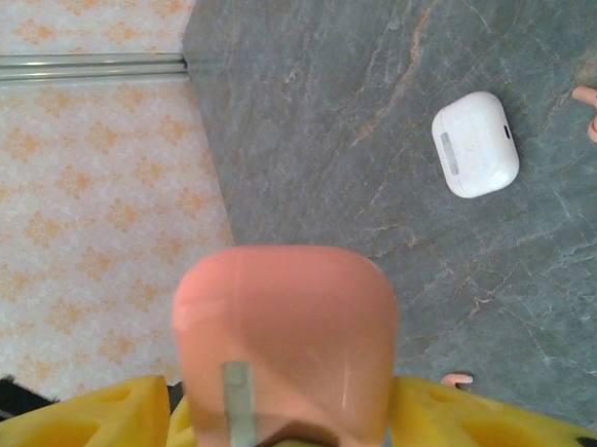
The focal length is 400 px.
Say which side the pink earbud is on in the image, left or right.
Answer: right
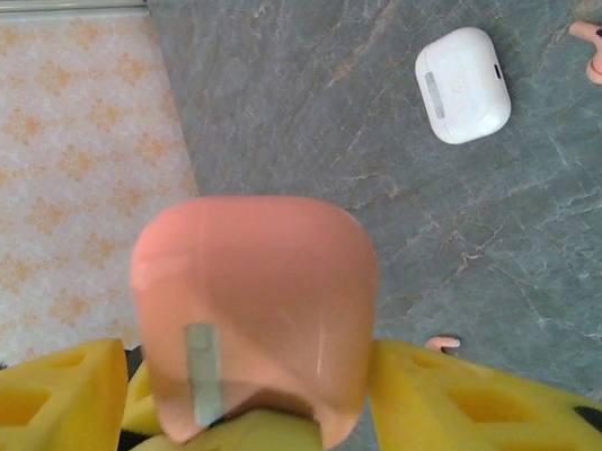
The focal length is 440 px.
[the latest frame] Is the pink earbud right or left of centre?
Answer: right
